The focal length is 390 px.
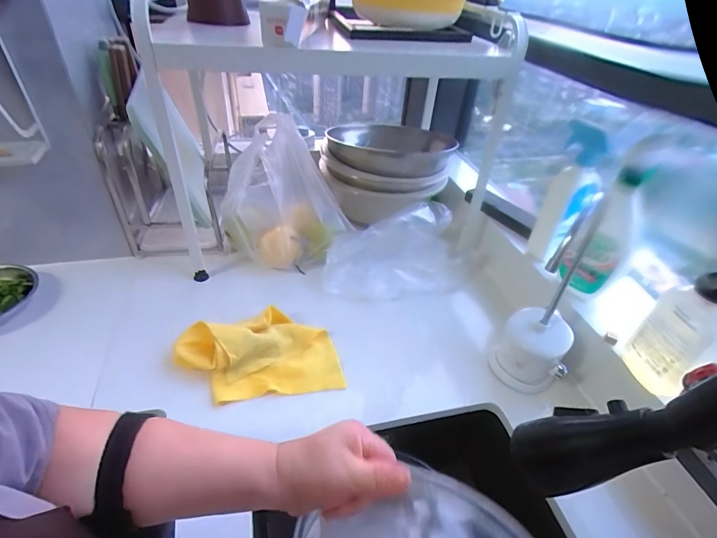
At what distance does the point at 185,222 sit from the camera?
770 mm

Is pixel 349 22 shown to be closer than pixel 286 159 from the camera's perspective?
No

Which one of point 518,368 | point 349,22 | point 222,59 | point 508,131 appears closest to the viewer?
point 222,59

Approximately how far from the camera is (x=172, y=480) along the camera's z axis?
1.000ft

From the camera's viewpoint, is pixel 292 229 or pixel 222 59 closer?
pixel 222 59

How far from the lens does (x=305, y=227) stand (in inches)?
30.90

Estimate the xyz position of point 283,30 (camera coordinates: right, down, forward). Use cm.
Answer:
(-10.8, -34.1, 56.0)

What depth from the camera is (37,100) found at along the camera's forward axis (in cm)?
63.8

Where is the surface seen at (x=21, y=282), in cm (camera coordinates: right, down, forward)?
(-60.2, 2.3, 70.1)

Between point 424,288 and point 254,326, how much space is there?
336 mm

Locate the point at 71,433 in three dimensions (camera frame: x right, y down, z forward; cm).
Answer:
(-21.9, 12.5, 30.0)

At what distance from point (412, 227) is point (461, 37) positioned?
1.199ft

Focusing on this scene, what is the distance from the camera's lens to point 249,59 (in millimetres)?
605

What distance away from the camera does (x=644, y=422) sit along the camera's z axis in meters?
0.225

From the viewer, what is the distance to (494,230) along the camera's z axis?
0.831 meters

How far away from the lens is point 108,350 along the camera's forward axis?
2.587ft

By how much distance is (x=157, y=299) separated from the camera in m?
0.793

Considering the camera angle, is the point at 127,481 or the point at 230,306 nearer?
the point at 127,481

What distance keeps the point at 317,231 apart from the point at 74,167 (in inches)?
17.53

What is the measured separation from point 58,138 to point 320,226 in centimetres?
47.1

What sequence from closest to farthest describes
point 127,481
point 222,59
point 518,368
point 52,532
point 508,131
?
1. point 52,532
2. point 127,481
3. point 222,59
4. point 518,368
5. point 508,131

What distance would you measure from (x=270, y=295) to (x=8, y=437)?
1.746ft

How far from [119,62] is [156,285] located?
1.322ft
